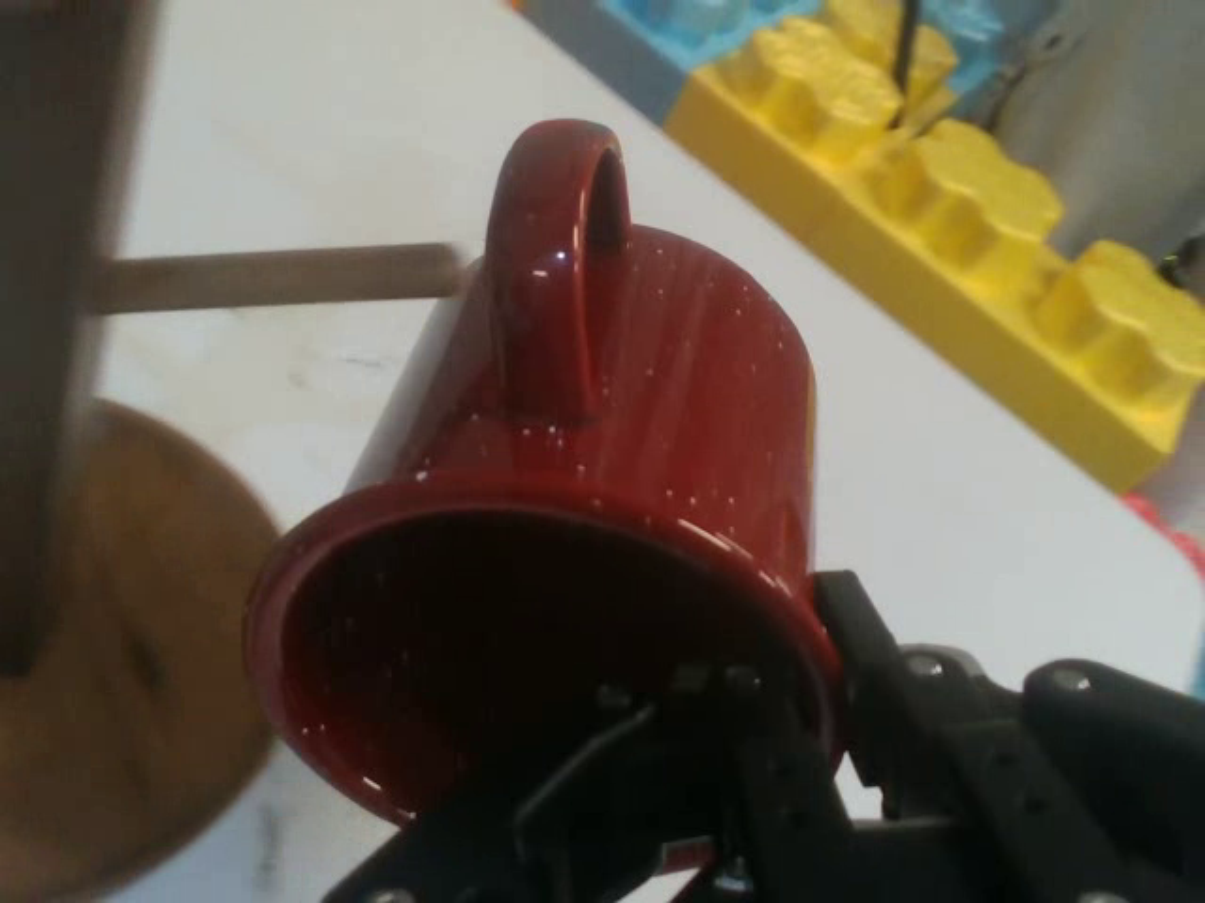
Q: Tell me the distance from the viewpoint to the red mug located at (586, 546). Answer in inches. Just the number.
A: 8.4
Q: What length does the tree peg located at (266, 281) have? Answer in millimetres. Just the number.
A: 60
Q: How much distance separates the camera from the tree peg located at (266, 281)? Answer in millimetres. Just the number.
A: 199
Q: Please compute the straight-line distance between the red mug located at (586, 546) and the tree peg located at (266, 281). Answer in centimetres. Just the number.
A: 7.5
